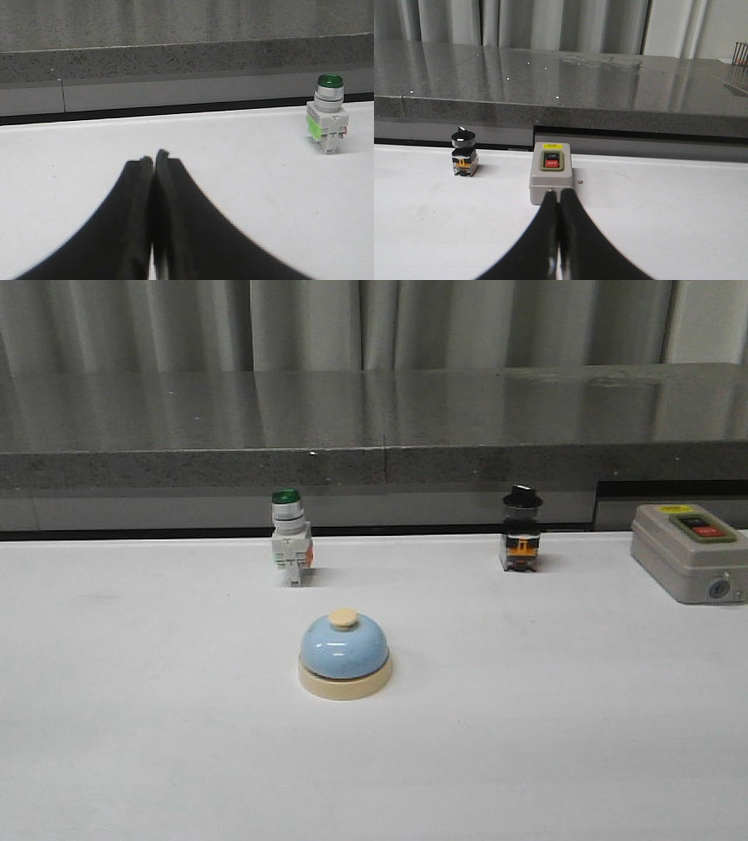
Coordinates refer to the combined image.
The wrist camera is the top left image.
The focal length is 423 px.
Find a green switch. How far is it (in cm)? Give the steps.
Pixel: (327, 114)
Edge pixels: (327, 73), (327, 153)
Size in pixels = 153 - 73 = 80 px
Real size ~ 8.4 cm
Depth = focal length * real size / size in pixels = 423 * 8.4 / 80 = 44.4 cm
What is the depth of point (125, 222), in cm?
8.5
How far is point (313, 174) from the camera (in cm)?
42.0
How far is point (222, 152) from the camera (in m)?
0.46
